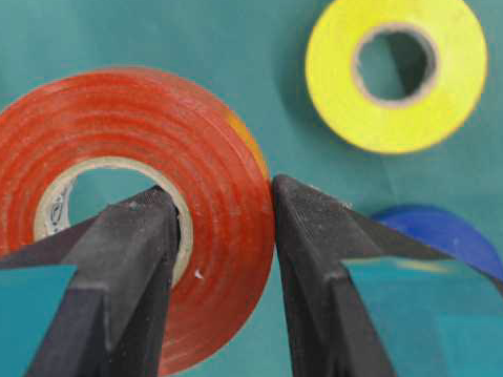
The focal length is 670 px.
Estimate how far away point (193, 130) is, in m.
0.140
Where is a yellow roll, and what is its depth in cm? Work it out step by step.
Pixel: (391, 3)
Opposite edges: (306, 64), (486, 64)
Size in the image = 486 − 306 = 180 px
Actual size ≈ 7.5 cm
Distance = focal length × actual size ÷ size in the image = 670 × 7.5 ÷ 180 = 27.9 cm
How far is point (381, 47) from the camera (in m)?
0.303
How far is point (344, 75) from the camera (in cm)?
29.0
